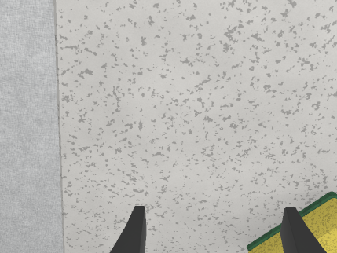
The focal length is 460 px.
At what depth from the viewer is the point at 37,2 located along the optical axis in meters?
1.04

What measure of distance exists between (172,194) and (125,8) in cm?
15.3

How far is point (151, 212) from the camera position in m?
0.37

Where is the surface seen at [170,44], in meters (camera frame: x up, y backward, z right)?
(0.050, -0.278, 0.001)

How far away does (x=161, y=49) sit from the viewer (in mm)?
280

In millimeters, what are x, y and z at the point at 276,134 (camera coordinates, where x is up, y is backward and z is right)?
(-6, -315, 74)

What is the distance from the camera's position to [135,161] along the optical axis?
13.23 inches

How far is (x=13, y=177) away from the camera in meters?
1.38

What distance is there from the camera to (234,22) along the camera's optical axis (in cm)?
26.7

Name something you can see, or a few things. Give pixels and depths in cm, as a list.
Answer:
- sponge (334, 235): 32.0 cm

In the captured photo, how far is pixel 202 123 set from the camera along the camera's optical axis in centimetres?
31.2

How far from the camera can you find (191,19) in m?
0.27
